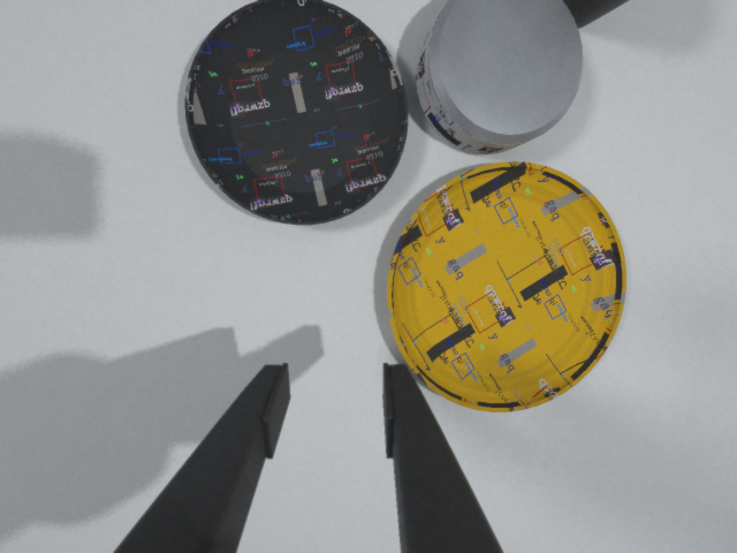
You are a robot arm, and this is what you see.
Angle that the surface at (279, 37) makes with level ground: 37 deg
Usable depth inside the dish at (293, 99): 1.5 cm
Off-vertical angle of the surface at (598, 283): 65 deg
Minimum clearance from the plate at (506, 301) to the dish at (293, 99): 2.3 cm
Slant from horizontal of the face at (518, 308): 0 deg
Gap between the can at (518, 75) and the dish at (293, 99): 1.1 cm
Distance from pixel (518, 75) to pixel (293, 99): 12.1 cm
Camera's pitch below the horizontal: 80 deg
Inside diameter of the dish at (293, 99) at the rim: 11.3 cm
